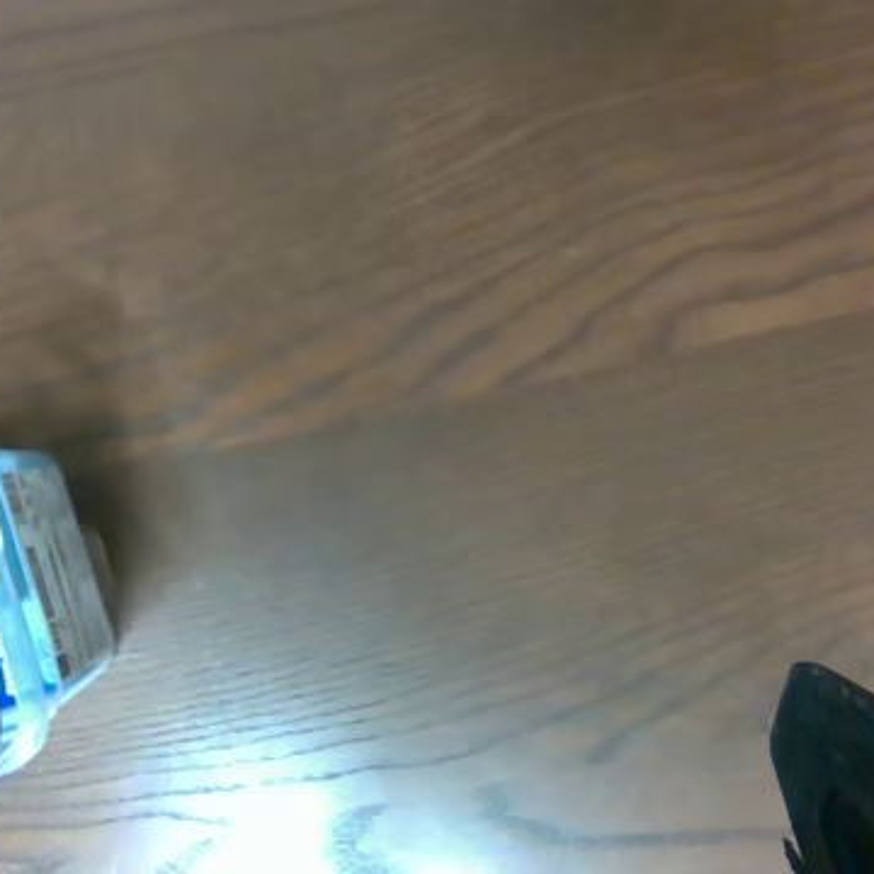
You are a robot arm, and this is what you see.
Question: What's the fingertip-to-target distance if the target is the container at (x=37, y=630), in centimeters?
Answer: approximately 25.3 cm

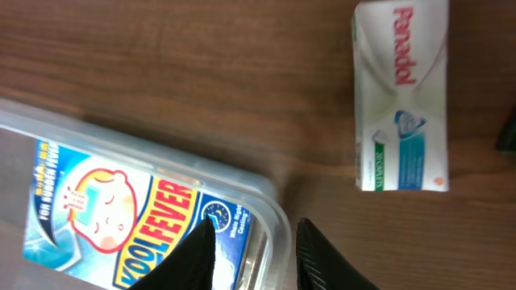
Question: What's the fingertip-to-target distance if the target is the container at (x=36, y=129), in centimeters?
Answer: approximately 25.6 cm

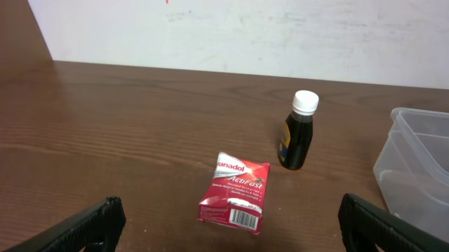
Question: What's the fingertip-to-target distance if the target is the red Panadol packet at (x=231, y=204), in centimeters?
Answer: approximately 15.3 cm

